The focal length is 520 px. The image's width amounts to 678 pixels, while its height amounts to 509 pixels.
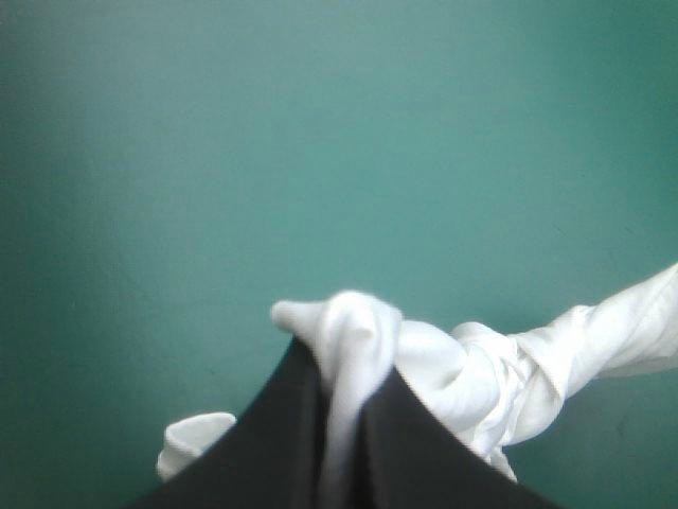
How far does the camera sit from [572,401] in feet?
1.328

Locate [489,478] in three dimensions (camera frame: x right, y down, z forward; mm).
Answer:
(19, 30, 64)

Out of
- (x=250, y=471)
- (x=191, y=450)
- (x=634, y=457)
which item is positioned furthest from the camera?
(x=634, y=457)

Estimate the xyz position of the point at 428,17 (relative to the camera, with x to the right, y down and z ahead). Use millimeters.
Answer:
(97, -218, 544)

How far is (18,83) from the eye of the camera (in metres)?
0.400

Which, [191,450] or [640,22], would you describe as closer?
[191,450]

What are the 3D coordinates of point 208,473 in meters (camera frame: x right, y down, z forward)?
(-0.016, 0.030, 0.065)

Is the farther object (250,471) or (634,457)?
(634,457)

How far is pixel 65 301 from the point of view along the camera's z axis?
0.343 meters

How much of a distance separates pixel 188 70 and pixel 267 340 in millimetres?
238

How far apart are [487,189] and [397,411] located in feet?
1.363

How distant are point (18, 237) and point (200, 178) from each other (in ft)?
0.417

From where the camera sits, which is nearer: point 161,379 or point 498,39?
point 161,379

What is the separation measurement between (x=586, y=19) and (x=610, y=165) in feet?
0.653

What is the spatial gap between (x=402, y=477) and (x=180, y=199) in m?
0.355

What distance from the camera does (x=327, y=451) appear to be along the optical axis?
9.3 centimetres

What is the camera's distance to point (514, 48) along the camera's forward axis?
1.831 ft

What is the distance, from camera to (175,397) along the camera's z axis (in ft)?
1.100

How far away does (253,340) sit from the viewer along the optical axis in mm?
363

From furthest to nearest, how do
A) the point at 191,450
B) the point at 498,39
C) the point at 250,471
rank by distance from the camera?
the point at 498,39 → the point at 191,450 → the point at 250,471

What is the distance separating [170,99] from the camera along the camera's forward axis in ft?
1.403

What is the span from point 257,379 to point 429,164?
0.780 ft

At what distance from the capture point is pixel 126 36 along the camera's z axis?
44.2cm
